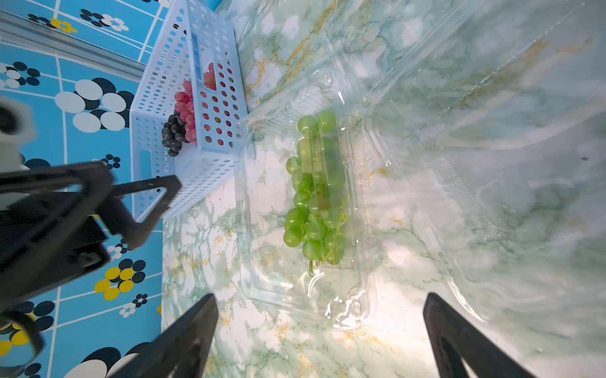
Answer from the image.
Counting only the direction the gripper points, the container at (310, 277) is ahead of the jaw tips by 102 mm.
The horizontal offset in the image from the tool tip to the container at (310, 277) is 6 mm left.
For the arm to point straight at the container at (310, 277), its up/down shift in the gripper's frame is 99 mm down.
